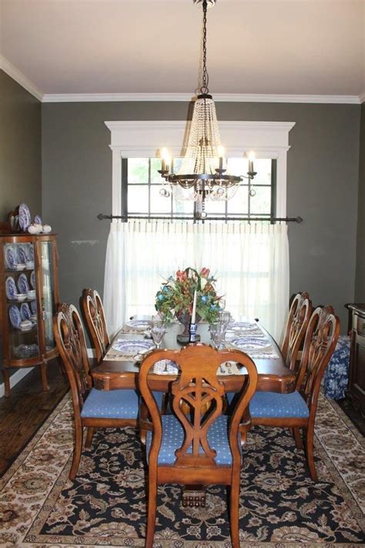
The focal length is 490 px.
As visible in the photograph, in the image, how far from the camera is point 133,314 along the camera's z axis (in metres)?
5.10

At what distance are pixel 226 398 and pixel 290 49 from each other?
2.59 m

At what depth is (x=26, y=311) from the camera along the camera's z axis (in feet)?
13.9

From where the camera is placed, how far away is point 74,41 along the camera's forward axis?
354cm

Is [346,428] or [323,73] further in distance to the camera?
[323,73]

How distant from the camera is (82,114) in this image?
16.5 ft

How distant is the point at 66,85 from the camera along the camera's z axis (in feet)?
15.2

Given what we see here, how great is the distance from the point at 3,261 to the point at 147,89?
2161mm

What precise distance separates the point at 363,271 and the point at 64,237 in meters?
3.07

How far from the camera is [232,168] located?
517 centimetres

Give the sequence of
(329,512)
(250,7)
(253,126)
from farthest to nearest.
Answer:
1. (253,126)
2. (250,7)
3. (329,512)

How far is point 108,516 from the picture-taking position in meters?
2.44

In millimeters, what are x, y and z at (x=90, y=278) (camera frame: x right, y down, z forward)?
(-970, 49, 5152)

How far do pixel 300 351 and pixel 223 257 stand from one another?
4.21ft

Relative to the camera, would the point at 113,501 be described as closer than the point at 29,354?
Yes

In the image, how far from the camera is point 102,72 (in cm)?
421

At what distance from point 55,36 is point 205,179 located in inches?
65.7

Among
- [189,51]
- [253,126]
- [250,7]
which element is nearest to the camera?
[250,7]

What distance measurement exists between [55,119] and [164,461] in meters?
3.97

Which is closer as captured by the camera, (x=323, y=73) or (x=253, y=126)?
(x=323, y=73)

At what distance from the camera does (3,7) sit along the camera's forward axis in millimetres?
2979

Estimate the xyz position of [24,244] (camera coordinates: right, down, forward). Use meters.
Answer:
(-1.35, -0.25, 4.17)

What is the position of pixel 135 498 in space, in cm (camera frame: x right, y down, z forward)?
(-25, 120, 261)
